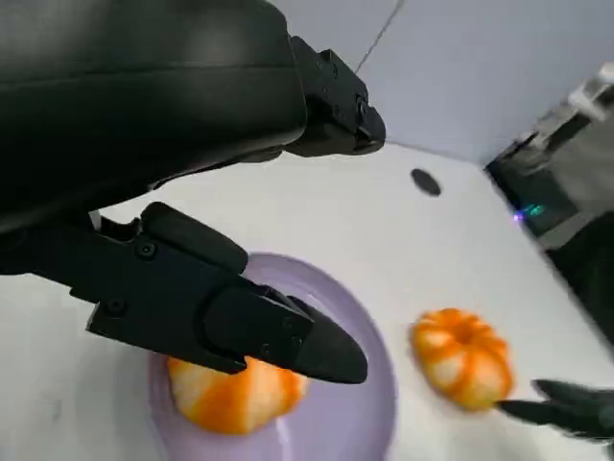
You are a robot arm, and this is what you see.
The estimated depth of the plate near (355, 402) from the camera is thirty centimetres.
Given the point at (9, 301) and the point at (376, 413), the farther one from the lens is the point at (376, 413).
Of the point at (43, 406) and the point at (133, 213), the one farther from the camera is the point at (133, 213).
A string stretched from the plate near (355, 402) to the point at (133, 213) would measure twenty-five centimetres.
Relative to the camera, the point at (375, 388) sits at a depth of thirty-one centimetres.
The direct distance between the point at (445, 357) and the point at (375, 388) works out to eight centimetres.
